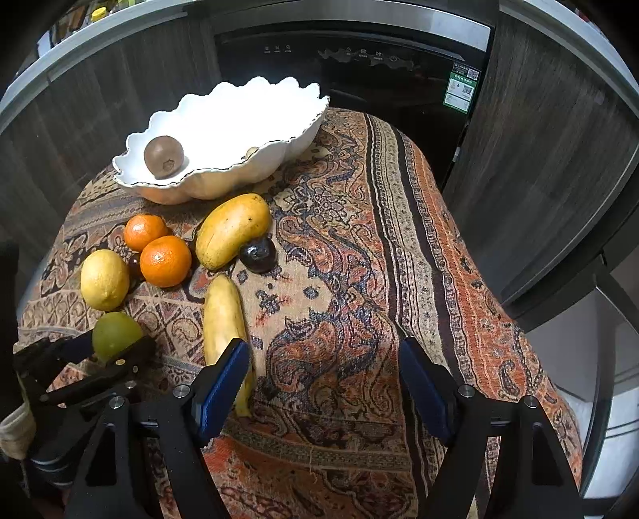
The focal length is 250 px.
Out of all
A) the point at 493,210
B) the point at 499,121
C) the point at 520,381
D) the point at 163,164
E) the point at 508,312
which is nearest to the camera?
the point at 520,381

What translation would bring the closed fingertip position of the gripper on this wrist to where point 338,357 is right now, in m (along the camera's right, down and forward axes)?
(0.010, 0.019, 0.029)

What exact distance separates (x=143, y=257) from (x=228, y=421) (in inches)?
5.69

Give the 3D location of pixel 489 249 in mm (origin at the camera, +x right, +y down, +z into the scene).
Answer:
(396, -61, 488)

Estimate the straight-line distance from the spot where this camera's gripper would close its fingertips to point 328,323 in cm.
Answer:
4.1

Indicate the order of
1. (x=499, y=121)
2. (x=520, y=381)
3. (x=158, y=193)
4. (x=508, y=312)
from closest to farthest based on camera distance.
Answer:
(x=520, y=381) → (x=158, y=193) → (x=499, y=121) → (x=508, y=312)

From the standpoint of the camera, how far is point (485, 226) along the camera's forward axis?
17.78 inches

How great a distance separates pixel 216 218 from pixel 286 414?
15.7cm

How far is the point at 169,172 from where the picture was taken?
25.4 centimetres

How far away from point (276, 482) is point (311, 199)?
0.787 feet

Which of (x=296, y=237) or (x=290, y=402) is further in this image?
(x=296, y=237)

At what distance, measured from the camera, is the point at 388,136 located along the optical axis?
12.15 inches

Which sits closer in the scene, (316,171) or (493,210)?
(316,171)

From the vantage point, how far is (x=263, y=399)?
14.4cm

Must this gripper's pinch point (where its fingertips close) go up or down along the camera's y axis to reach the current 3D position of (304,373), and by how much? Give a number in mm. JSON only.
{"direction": "down", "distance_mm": 29}

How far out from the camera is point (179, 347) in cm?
16.1

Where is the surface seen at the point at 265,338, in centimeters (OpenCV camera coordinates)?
(-4.0, 4.5, 16.6)

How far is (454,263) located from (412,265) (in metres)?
0.043

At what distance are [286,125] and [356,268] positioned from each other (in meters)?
0.235

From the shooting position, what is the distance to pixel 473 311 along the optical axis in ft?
0.555

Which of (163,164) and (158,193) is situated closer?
(158,193)

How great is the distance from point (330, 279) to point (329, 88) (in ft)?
1.399

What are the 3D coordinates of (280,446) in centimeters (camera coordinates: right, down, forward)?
(-2.7, 10.7, 12.5)

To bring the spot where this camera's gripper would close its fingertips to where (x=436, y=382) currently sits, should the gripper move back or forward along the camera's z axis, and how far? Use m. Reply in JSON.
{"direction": "back", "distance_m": 0.052}

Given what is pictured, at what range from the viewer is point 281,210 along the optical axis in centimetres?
23.1

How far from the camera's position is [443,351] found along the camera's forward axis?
0.157m

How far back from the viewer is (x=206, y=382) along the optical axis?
0.078 meters
